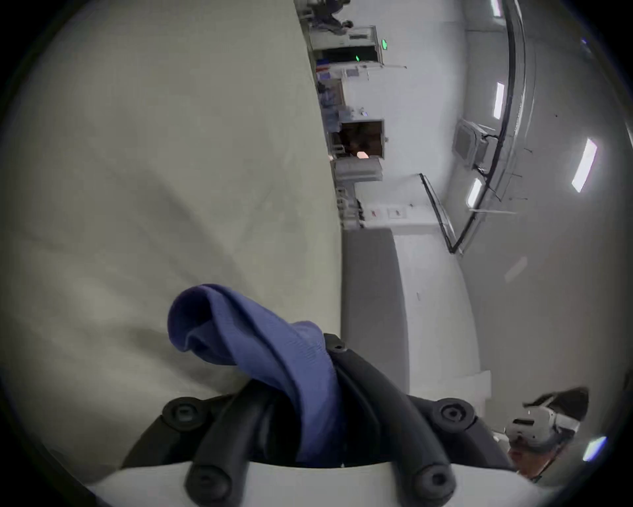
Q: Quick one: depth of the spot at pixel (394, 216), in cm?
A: 795 cm
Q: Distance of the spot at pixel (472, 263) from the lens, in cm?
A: 557 cm
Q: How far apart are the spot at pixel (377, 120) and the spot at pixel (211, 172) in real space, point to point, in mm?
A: 7451 mm
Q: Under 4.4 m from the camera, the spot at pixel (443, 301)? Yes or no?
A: no
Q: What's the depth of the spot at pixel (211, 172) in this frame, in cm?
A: 18 cm
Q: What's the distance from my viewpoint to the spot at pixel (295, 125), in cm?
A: 49 cm
